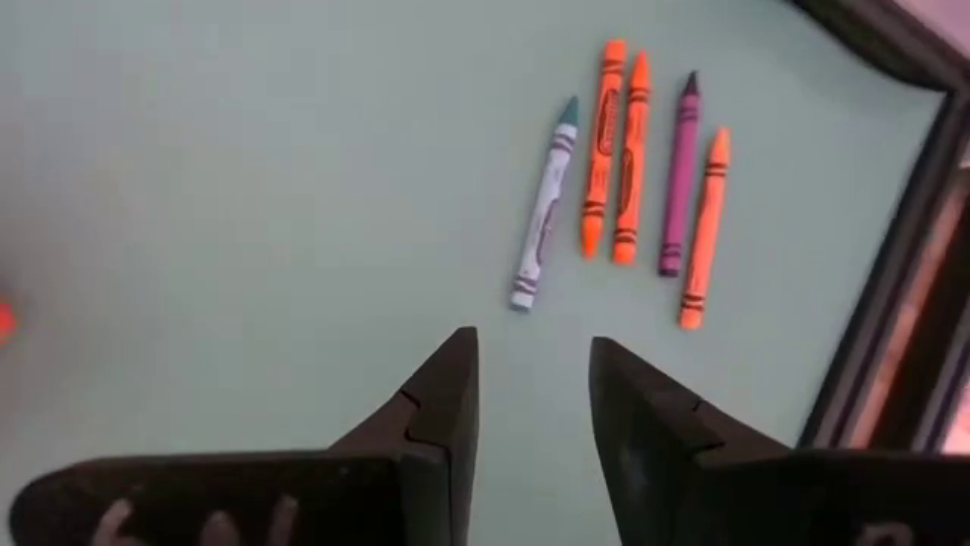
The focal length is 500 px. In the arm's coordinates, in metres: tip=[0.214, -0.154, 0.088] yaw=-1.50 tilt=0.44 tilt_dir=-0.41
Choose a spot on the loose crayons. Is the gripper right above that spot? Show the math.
Loose crayons: at (625, 172)
Going straight down, the gripper lands at: (471, 325)
Gap right in the picture ~ 0.065 m
Gap up in the picture ~ 0.065 m
Picture right, in the arm's axes = (cos(yaw), sin(yaw)) = (cos(-1.50), sin(-1.50)) = (0.071, -0.997)
Picture up, in the arm's axes = (-sin(yaw), cos(yaw)) = (0.997, 0.071)
Move = gap right * picture right + gap up * picture up = 0.065 * (0.071, -0.997) + 0.065 * (0.997, 0.071) = (0.069, -0.060) m
Target = tip + move = (0.214, -0.154) + (0.069, -0.060) = (0.283, -0.214) m
Length of the move = sqrt(0.069**2 + (-0.060)**2) = 0.091 m
Lined up (within 0.02 m)? 0.091 >= 0.02, so no
